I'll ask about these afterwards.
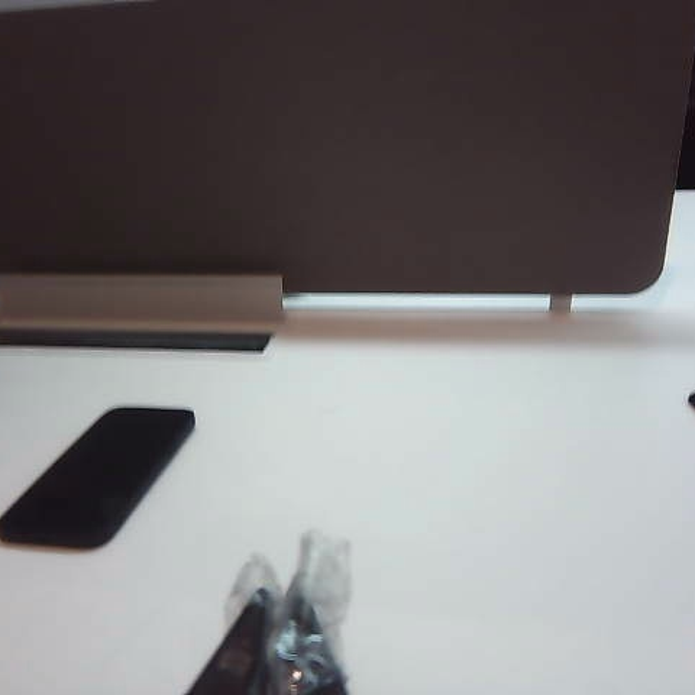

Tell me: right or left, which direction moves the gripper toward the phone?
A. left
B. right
A. left
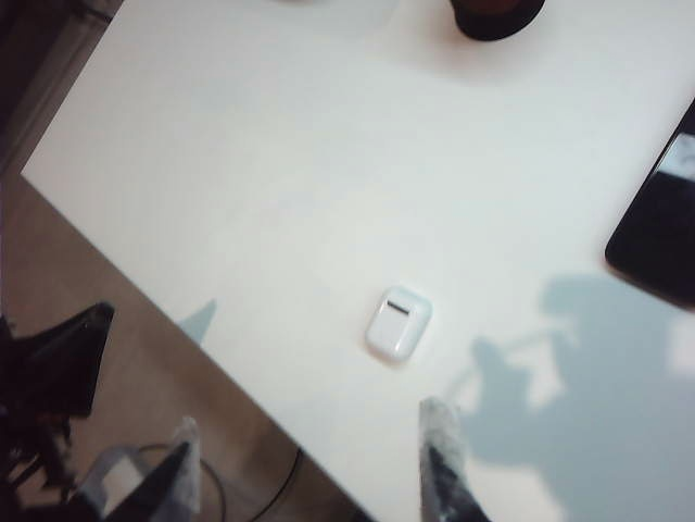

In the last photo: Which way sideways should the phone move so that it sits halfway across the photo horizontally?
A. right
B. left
B. left
